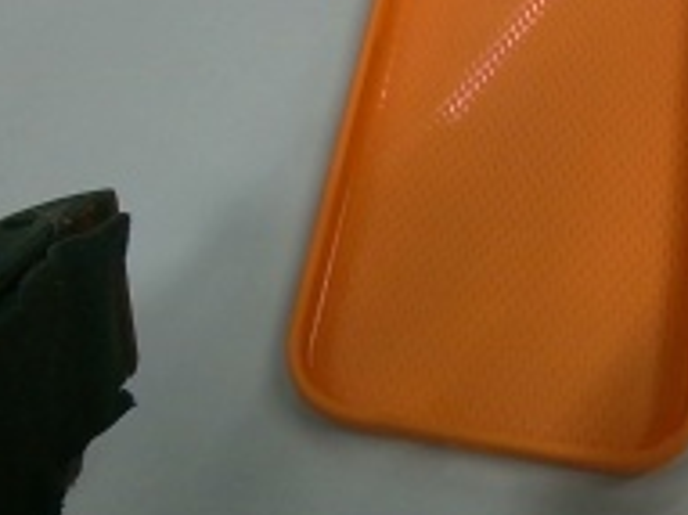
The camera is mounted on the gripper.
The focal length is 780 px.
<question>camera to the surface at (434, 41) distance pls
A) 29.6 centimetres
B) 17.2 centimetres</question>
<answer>B</answer>
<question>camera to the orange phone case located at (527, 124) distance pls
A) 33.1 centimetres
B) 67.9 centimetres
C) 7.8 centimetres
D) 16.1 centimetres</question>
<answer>D</answer>
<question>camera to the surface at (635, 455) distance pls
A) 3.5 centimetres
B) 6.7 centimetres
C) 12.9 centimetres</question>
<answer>C</answer>
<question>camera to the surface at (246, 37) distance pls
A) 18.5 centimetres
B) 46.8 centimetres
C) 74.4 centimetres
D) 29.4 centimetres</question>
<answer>A</answer>
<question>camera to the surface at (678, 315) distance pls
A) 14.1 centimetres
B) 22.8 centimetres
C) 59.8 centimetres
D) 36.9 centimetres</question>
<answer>A</answer>
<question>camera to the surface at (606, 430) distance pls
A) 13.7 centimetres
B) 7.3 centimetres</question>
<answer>A</answer>
